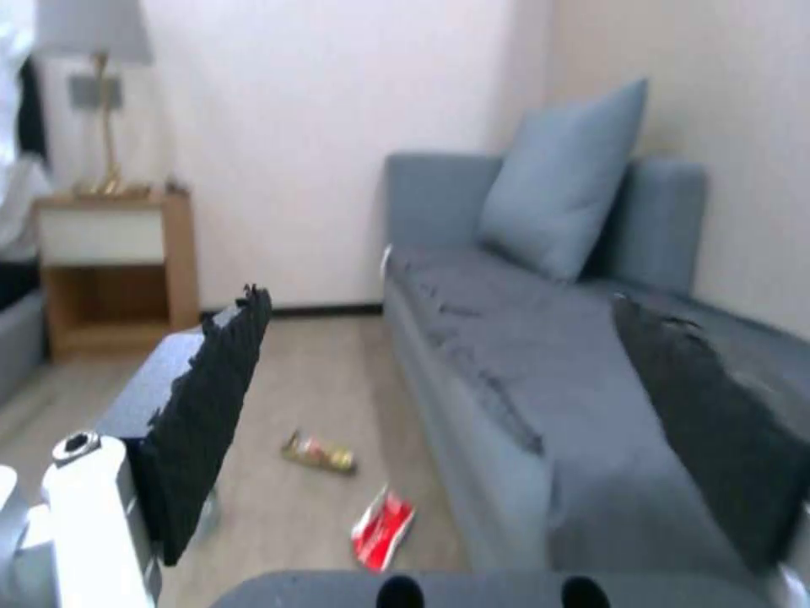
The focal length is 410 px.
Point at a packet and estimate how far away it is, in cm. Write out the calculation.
Location: (381, 529)
Endpoints: (360, 518), (400, 540)
Size in the image = sqrt((400 - 360)^2 + (540 - 518)^2) = 46 px
Physical size ≈ 9.4 cm
Depth = focal length * physical size / size in the image = 410 * 9.4 / 46 = 83.8 cm
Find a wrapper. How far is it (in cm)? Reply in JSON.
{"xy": [319, 453], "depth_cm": 105.2}
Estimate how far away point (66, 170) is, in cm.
160.4
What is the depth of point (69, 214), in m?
1.336
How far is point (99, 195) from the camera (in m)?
1.371
